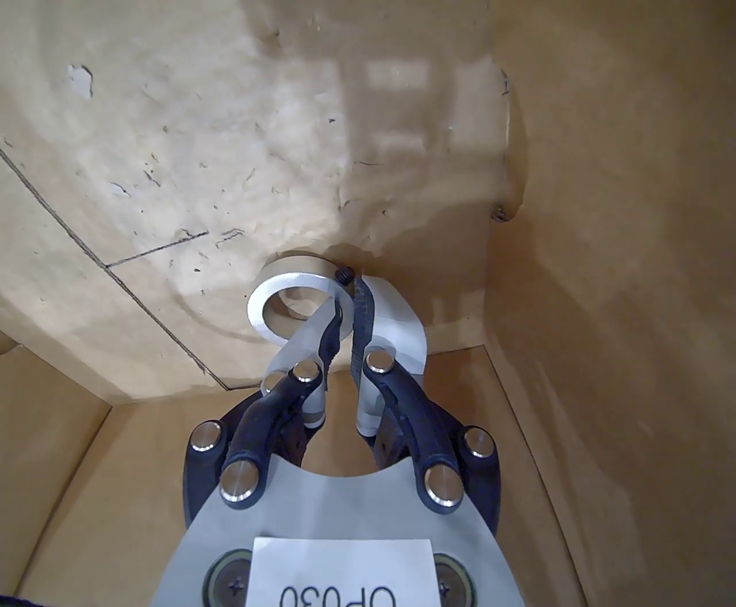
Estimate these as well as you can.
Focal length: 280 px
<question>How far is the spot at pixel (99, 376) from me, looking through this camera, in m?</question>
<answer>approximately 0.194 meters</answer>
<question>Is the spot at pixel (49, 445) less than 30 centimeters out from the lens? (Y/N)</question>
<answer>Y</answer>
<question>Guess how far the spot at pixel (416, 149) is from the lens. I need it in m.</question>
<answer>approximately 0.102 meters</answer>
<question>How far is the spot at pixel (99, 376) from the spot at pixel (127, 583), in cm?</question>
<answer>approximately 13.0 centimeters</answer>
